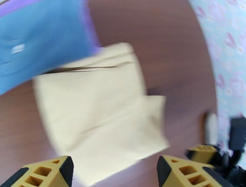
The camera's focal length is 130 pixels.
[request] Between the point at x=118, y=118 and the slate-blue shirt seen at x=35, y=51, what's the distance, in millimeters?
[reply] Around 198mm.
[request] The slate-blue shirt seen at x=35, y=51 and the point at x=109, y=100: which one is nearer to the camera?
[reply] Going with the slate-blue shirt seen at x=35, y=51.
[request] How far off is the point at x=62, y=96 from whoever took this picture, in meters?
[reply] 0.222m.
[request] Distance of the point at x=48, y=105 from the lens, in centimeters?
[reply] About 21.2cm from the camera.
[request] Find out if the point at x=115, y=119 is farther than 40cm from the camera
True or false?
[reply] False.
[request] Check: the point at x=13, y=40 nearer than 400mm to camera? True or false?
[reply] True.
